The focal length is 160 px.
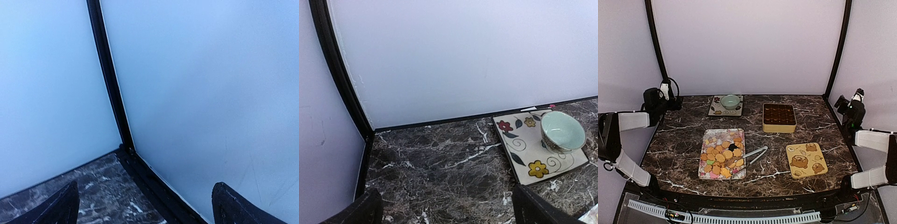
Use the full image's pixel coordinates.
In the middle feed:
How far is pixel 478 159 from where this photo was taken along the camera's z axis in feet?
1.104

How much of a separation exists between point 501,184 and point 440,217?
0.136 meters

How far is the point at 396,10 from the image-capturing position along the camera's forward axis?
0.273 m

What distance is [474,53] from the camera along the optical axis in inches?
13.97

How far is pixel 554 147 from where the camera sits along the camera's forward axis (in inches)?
10.58

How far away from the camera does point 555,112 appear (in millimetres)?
328

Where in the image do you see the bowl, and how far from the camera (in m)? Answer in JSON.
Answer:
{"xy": [562, 132], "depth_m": 0.311}

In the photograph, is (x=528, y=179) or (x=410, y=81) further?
(x=410, y=81)

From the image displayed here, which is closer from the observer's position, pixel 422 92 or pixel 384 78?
pixel 384 78

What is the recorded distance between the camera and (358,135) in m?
0.406

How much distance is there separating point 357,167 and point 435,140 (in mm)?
219

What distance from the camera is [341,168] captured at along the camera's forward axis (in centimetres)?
29.1

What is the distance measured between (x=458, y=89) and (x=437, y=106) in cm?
7.5

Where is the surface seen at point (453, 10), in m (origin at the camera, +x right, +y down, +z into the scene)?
(0.018, -0.214, 0.287)

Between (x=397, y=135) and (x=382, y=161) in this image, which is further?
(x=397, y=135)

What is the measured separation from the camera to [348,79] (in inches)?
13.43

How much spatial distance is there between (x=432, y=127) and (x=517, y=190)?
13.45 inches

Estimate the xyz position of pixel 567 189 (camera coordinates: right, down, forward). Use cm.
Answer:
(26.0, 16.3, 24.5)

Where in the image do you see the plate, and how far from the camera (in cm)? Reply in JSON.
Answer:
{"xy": [524, 154], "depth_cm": 32.1}
